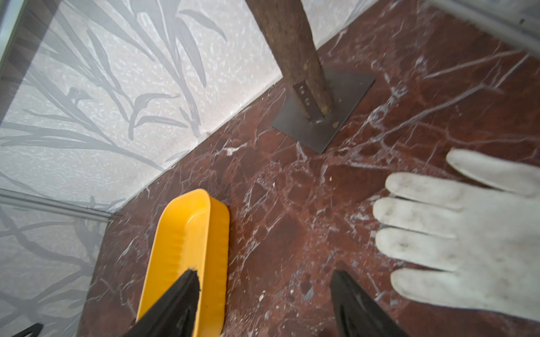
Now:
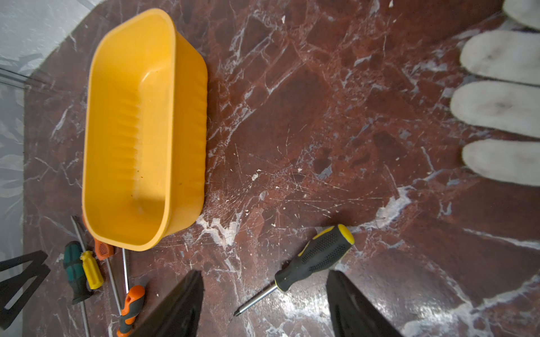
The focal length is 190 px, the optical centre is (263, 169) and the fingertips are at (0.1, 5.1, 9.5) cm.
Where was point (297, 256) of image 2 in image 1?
out of view
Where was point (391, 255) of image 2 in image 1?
out of view
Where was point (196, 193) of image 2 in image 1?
[218, 313]
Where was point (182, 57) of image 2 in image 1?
[214, 213]
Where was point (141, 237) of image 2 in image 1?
out of view
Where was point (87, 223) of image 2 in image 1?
out of view
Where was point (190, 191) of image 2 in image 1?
[214, 313]
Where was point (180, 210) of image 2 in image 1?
[206, 330]
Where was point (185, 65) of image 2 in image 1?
[215, 217]
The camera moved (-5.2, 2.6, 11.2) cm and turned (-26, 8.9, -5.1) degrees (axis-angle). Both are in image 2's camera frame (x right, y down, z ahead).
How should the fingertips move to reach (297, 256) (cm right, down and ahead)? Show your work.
In image 1: out of view, so can't triangulate
Depth ≈ 18.0 cm
Right of the camera ≈ 3.2 cm
Down from the camera ≈ 7.6 cm
From the fingertips = (right, down, depth) - fingertips = (3.2, 7.6, 18.0) - (0.1, 5.1, 9.5) = (3.1, 2.5, 8.5) cm
Between the fingers? no
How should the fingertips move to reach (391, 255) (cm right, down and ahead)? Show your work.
In image 1: out of view, so can't triangulate
Depth ≈ 16.0 cm
Right of the camera ≈ 10.9 cm
Down from the camera ≈ 6.7 cm
From the fingertips = (right, down, depth) - fingertips = (10.9, 6.7, 16.0) - (0.1, 5.1, 9.5) = (10.8, 1.6, 6.5) cm
Between the fingers? no
